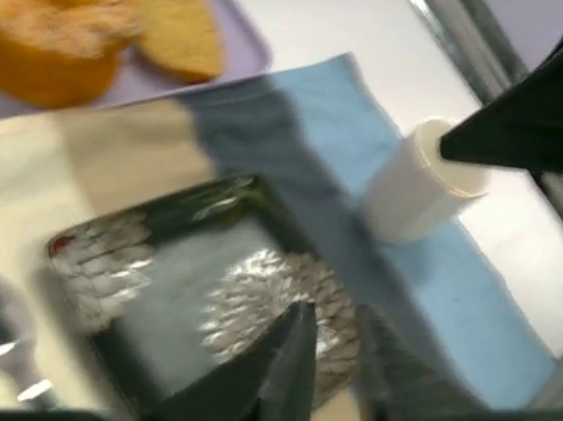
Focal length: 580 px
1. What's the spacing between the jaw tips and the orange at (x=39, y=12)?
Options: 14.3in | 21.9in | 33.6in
14.3in
